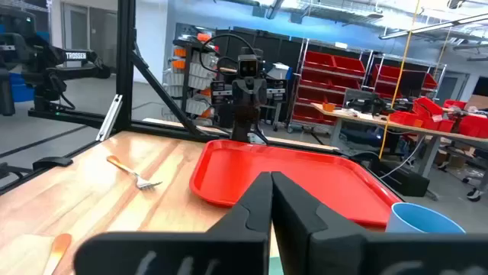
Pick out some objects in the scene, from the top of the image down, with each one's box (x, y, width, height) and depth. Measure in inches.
1. red storage bin: [303, 51, 33, 20], 159.5 in
2. metal shelving rack: [361, 53, 86, 46], 163.9 in
3. red storage bin: [332, 56, 33, 20], 158.9 in
4. red storage bin: [422, 73, 16, 16], 153.2 in
5. red storage bin: [330, 77, 31, 15], 159.2 in
6. red storage bin: [300, 79, 31, 10], 158.2 in
7. red storage bin: [297, 88, 30, 16], 163.3 in
8. red storage bin: [443, 99, 24, 11], 130.4 in
9. wooden workbench: [311, 103, 177, 74], 116.0 in
10. red storage bin: [293, 105, 31, 18], 176.3 in
11. red storage bin: [390, 112, 33, 15], 98.1 in
12. wooden workbench: [0, 132, 227, 143], 15.7 in
13. red plastic tray: [190, 140, 211, 87], 23.2 in
14. fork with wooden handle: [107, 155, 55, 34], 18.0 in
15. wooden utensil handle: [107, 155, 29, 19], 21.3 in
16. fork with wooden handle: [43, 234, 29, 41], 11.8 in

